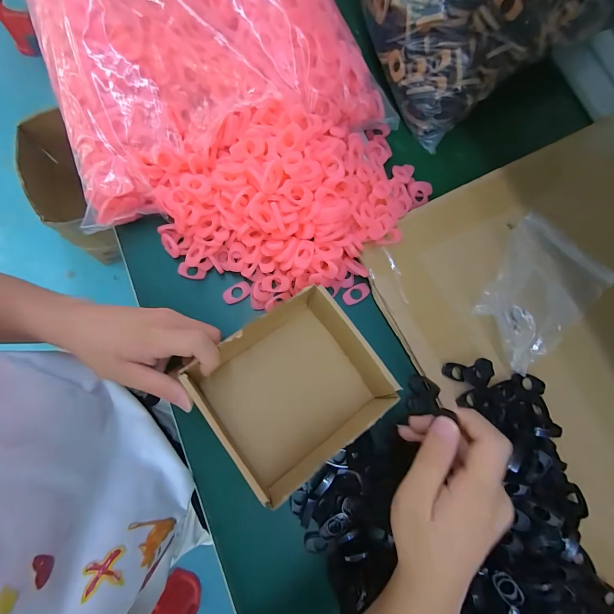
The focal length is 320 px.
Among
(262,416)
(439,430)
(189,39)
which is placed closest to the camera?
(439,430)

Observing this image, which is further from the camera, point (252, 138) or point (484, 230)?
point (484, 230)

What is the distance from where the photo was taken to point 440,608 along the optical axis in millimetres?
215

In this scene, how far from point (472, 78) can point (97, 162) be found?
437 millimetres

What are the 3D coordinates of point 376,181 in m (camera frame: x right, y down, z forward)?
(0.078, -0.140, 0.374)

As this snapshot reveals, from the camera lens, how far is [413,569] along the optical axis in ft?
0.750

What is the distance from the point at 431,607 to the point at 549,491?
16.6 centimetres

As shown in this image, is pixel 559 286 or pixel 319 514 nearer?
pixel 319 514

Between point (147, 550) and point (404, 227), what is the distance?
40.0 cm

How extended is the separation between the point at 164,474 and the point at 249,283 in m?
0.221

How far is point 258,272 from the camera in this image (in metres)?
0.376

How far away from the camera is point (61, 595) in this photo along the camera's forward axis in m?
0.185

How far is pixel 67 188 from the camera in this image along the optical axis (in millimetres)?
1099

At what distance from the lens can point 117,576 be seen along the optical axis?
207 millimetres

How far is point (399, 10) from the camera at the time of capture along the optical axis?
15.29 inches

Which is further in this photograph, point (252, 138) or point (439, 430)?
point (252, 138)

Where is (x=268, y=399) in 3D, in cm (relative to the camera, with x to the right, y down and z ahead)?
(-4.0, 9.5, 32.2)

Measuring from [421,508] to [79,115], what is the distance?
1.630ft

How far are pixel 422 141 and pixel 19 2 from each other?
168.1 cm

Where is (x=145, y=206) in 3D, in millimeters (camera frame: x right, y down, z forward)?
(-190, -116, 379)

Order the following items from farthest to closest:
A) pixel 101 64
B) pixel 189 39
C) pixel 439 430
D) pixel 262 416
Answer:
pixel 189 39 > pixel 101 64 > pixel 262 416 > pixel 439 430

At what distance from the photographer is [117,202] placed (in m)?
0.362

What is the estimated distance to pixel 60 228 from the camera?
91.4 cm
